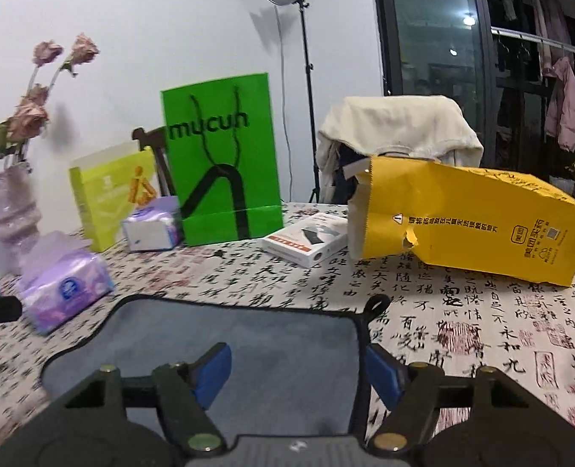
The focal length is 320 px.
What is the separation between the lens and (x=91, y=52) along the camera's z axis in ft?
1.788

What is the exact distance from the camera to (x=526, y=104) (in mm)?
2194

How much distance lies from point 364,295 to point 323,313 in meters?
0.064

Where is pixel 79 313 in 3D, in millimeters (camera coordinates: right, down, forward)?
(-294, 101, 363)

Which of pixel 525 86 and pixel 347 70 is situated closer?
pixel 347 70

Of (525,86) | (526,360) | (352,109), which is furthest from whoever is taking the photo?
(525,86)

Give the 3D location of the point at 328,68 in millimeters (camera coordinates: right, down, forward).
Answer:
(212, -923, 1576)

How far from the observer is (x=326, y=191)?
1.461m

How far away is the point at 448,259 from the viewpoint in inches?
11.90

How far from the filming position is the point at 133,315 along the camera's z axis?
31.9 centimetres

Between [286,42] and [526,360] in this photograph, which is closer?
[526,360]

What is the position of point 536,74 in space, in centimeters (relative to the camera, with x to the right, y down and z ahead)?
(225.9, -159.2, 196.8)

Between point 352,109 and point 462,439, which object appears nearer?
point 462,439

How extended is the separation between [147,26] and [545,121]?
2.941 metres

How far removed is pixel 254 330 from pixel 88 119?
33.82 inches

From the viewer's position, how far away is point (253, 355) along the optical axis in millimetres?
248

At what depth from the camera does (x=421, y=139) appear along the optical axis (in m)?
1.139

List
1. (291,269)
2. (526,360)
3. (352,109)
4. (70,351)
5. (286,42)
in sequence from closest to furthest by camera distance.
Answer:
(526,360) → (70,351) → (291,269) → (352,109) → (286,42)

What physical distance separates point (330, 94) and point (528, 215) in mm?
1547

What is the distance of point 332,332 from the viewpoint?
270 mm

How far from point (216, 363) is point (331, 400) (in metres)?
0.123

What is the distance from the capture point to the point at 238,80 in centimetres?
43.6

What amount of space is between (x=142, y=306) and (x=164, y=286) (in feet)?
0.249
